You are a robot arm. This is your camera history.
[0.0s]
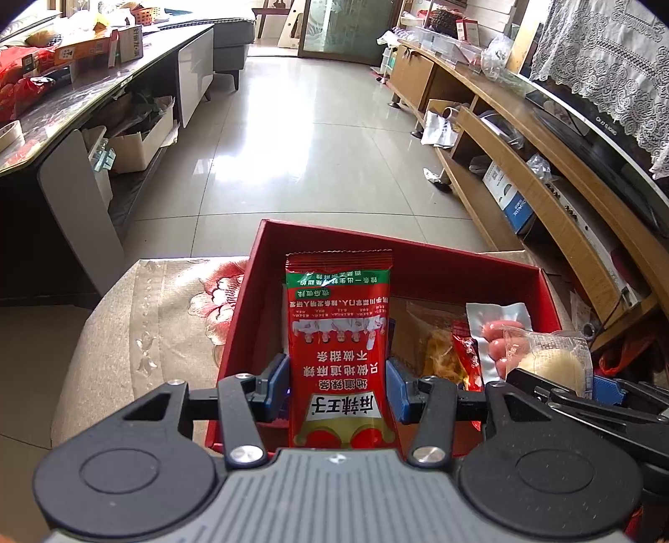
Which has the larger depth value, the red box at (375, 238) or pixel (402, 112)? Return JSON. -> {"result": "pixel (402, 112)"}
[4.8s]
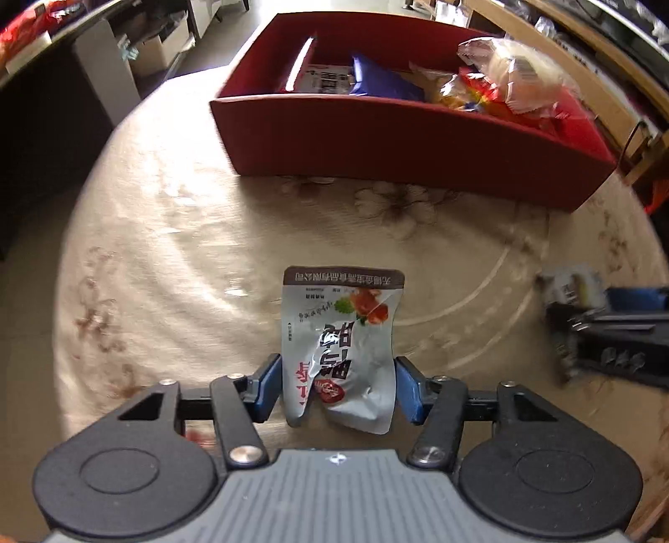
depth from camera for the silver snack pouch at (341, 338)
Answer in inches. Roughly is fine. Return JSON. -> {"result_in": 6}
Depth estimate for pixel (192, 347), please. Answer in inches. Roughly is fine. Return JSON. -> {"result_in": 6}
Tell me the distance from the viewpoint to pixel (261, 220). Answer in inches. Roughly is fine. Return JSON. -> {"result_in": 8}
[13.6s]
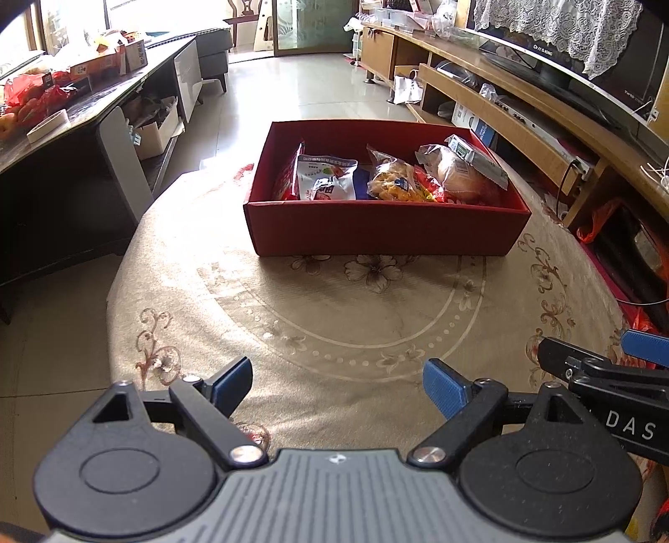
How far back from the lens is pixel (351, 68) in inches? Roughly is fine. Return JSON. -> {"result_in": 67}
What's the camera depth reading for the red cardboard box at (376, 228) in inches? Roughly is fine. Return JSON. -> {"result_in": 11}
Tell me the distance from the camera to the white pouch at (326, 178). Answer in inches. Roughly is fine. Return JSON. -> {"result_in": 12}
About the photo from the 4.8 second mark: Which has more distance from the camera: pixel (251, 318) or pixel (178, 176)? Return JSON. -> {"result": "pixel (178, 176)"}
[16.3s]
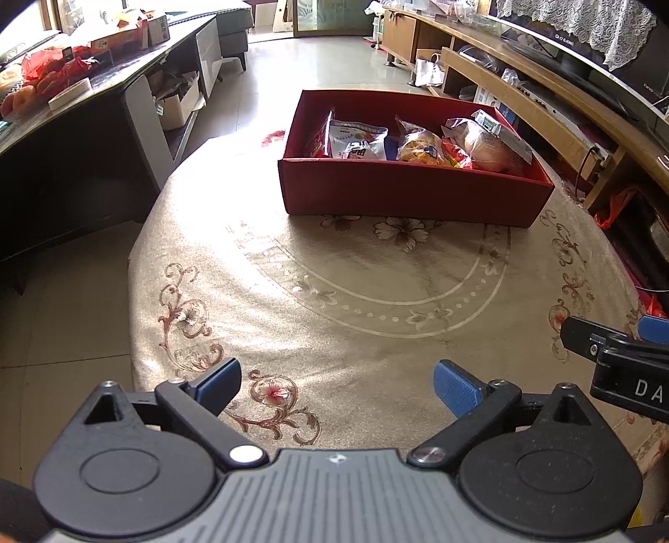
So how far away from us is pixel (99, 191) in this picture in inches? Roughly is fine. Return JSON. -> {"result_in": 17}
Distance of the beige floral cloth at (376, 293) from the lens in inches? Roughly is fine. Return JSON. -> {"result_in": 10}
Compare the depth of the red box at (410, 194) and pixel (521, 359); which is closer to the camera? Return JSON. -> {"result": "pixel (521, 359)"}
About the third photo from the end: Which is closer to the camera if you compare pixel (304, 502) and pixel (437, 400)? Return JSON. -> {"result": "pixel (304, 502)"}
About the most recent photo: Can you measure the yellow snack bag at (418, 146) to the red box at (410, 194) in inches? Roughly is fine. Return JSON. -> {"result_in": 3}
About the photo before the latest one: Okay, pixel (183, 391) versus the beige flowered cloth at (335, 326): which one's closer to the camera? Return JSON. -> {"result": "pixel (183, 391)"}
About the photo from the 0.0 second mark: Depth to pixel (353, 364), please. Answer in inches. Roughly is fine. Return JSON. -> {"result_in": 6}
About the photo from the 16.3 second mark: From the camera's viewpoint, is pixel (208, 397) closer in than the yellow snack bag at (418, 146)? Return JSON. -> {"result": true}
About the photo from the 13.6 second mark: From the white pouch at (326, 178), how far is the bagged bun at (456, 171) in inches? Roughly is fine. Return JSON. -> {"result_in": 5}
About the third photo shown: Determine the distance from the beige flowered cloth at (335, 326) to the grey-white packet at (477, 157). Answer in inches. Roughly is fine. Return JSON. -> {"result_in": 9}
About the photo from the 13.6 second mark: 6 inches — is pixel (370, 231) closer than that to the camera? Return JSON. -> {"result": false}
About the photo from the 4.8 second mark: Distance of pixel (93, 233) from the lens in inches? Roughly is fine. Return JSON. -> {"result_in": 8}
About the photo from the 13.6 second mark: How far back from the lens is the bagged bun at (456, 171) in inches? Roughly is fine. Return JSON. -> {"result_in": 11}
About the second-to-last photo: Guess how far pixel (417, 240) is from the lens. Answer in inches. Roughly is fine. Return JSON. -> {"result_in": 12}
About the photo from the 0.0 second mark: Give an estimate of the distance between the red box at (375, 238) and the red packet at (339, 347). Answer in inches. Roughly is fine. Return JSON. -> {"result_in": 5}
